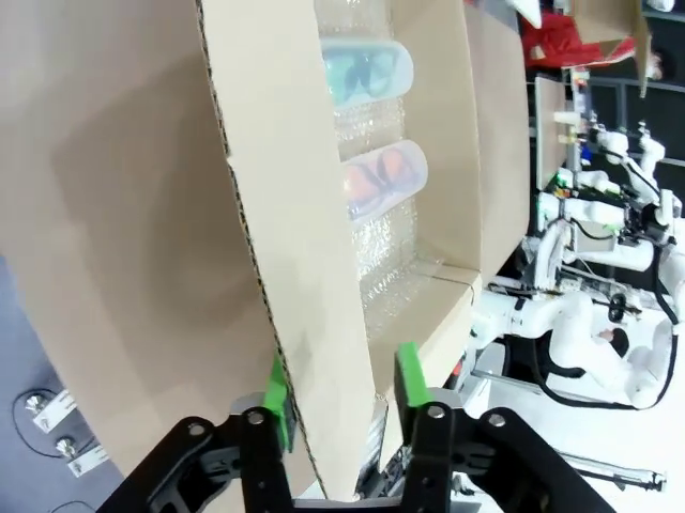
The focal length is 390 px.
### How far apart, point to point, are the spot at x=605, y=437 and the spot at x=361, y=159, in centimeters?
About 347.8 centimeters apart.

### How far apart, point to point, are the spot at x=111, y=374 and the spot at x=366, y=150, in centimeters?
About 30.4 centimeters apart.

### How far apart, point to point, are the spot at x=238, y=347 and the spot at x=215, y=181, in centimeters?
About 13.7 centimeters apart.

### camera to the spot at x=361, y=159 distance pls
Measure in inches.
I'd estimate 13.3 inches.

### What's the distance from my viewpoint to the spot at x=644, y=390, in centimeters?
84.5 centimeters, roughly.

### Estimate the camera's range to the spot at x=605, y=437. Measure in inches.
Looks like 98.7 inches.

